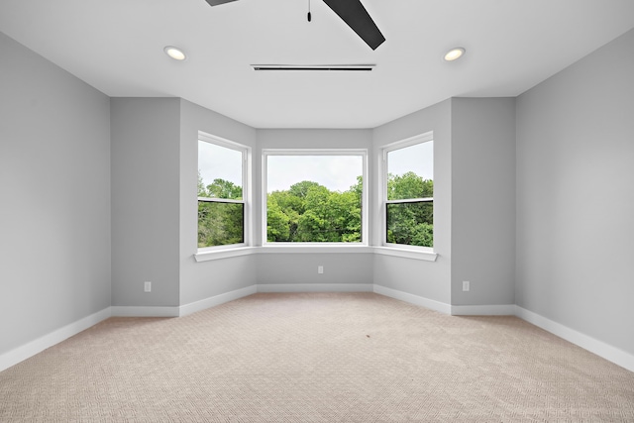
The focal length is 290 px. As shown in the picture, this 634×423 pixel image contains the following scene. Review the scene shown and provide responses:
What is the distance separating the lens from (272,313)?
339 cm

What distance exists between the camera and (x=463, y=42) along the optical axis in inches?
89.0

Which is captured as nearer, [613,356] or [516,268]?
[613,356]

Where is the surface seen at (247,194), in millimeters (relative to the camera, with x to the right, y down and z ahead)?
(-1042, -251, 4309)

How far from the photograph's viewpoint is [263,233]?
4383 millimetres

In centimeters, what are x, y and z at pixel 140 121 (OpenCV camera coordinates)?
(-203, -104, 332)

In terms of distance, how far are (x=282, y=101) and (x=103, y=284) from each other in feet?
9.45

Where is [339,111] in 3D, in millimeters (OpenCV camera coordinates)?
(281, -1263, 3645)

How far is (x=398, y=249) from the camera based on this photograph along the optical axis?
403cm

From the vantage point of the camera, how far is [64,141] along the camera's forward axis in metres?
2.73

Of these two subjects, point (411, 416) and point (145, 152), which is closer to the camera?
point (411, 416)

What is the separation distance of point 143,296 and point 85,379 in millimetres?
1357

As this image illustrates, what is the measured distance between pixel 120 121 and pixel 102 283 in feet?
6.05

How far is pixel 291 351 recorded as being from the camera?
2455 mm

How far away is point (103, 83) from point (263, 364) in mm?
3154

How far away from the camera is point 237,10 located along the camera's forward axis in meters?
1.91

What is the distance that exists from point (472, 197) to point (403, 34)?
6.67ft

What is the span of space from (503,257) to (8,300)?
4690 mm

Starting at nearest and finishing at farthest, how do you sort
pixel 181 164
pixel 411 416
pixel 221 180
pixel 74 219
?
1. pixel 411 416
2. pixel 74 219
3. pixel 181 164
4. pixel 221 180

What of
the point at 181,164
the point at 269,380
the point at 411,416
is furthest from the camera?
the point at 181,164

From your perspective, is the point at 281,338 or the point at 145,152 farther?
the point at 145,152

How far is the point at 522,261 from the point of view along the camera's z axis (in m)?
3.26

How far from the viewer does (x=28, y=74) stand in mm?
2385
